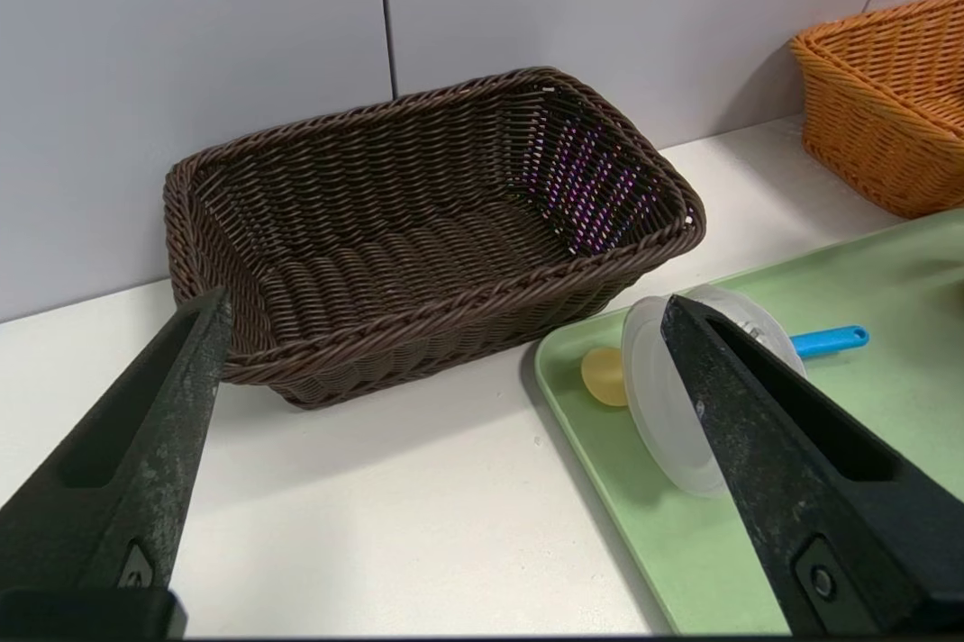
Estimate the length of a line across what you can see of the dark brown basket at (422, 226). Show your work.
True size ≈ 18.9 cm
Edges: (394, 101), (470, 359)
Size in the image = √((470 − 394)² + (359 − 101)²) = 269 px
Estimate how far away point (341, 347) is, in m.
0.29
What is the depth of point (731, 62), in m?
0.48
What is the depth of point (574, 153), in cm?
41.9
